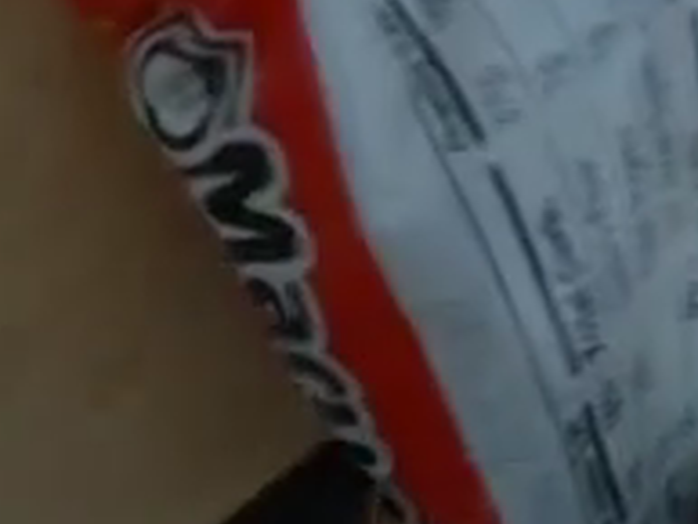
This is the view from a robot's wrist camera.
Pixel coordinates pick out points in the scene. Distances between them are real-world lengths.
The distance of pixel x=688, y=99 from pixel x=70, y=424 is about 65mm.
The distance from pixel x=280, y=247 to pixel x=99, y=168 is 17mm.
Measured from the camera, pixel x=457, y=30 is 101mm away.
The depth of pixel x=110, y=334 is 105mm.
distance from pixel x=110, y=334 to pixel x=23, y=428 is roughly 11mm
From the viewpoint of this photo, pixel x=23, y=428 is 103mm away.
